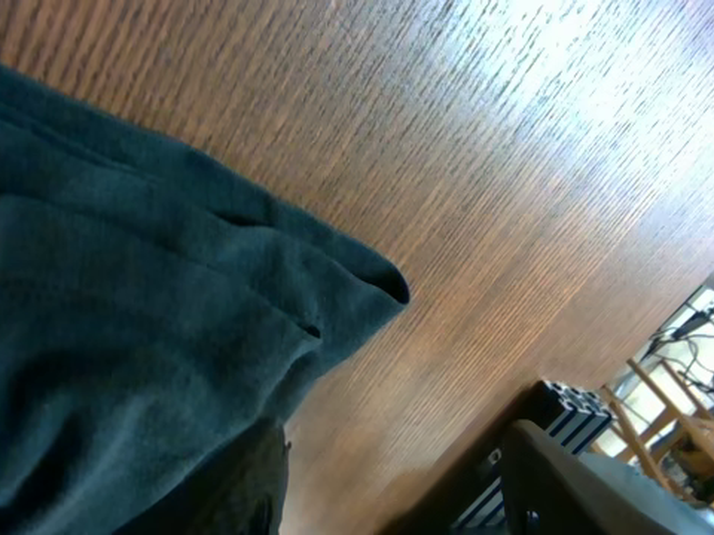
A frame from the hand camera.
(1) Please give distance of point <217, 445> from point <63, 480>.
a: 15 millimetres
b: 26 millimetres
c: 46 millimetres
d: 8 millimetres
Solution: c
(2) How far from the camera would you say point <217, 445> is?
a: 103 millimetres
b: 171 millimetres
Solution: b
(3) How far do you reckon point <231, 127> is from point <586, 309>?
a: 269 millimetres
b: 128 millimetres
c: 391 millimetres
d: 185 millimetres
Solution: d
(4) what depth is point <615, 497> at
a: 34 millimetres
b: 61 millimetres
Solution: b
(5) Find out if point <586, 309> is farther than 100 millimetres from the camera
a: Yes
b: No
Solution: a
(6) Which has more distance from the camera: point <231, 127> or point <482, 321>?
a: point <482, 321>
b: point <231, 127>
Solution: a
